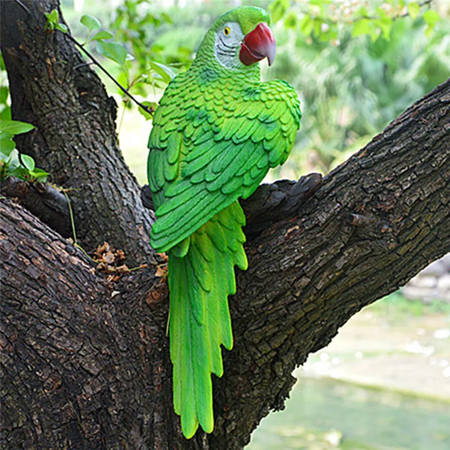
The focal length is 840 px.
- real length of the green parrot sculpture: 0.335 meters
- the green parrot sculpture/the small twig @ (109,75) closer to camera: The green parrot sculpture
